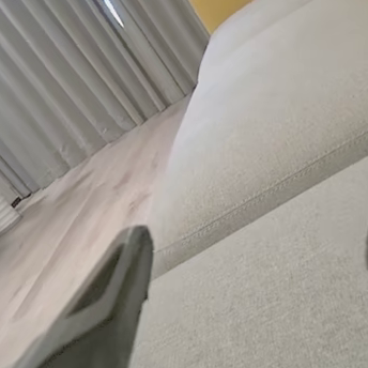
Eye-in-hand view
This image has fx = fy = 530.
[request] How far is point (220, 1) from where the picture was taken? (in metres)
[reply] Its depth is about 2.80 meters.
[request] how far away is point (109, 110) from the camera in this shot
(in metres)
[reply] Estimated at 4.00 meters.
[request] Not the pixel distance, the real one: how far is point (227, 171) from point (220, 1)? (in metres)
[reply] Looks like 2.30 meters.
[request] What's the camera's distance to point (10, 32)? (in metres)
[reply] 3.87 meters, roughly.
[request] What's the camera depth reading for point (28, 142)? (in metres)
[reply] About 4.16 meters from the camera.
